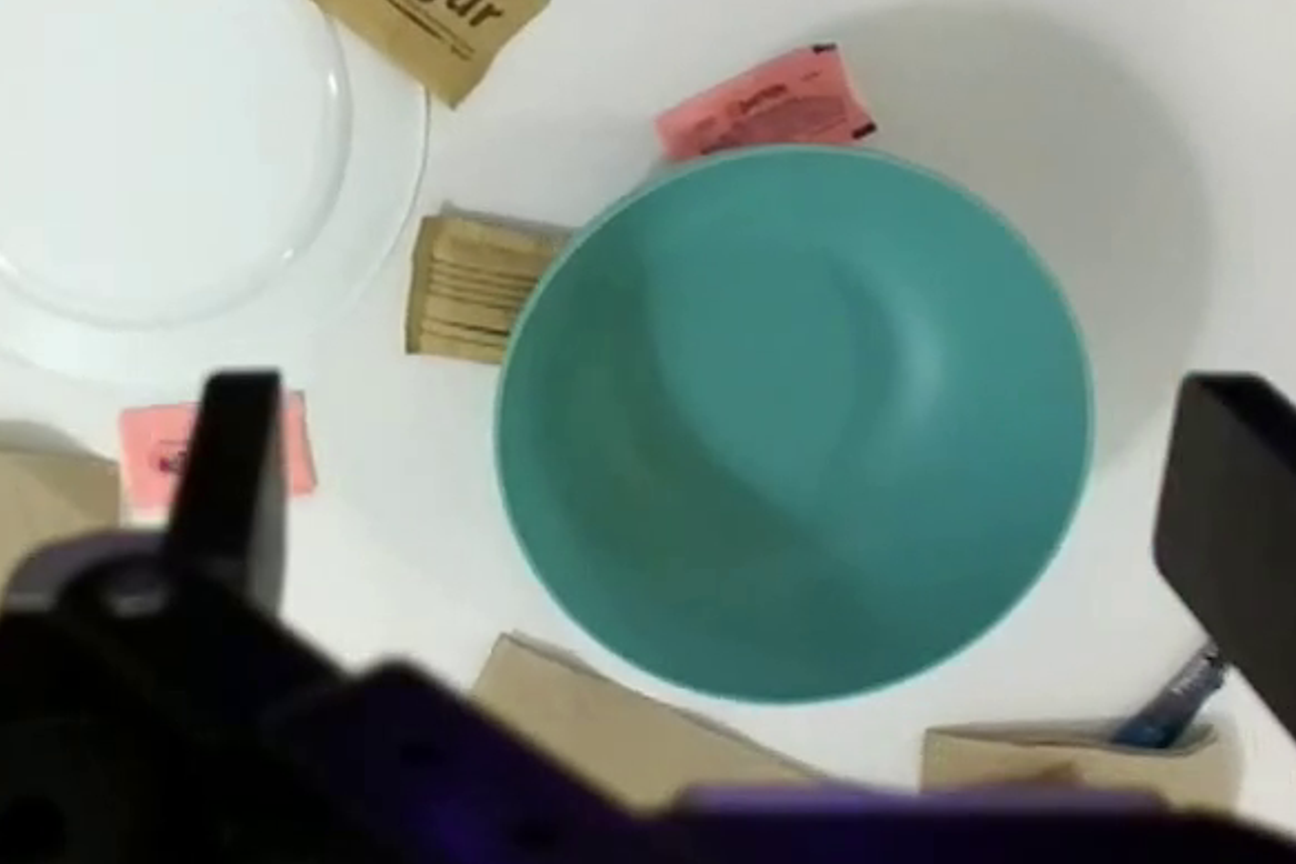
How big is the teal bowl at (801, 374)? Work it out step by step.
Real span ~ 17.0 cm
Opposite edges: (496, 424), (1090, 424)
Apparent span = 1090 - 496 = 594 px
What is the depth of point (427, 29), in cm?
50.9
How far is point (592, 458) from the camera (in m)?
0.53
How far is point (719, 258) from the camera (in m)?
0.52
